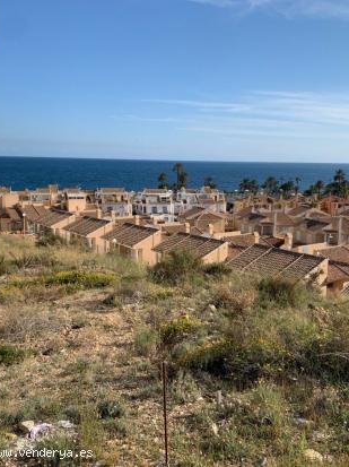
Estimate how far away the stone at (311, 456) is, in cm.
418.4
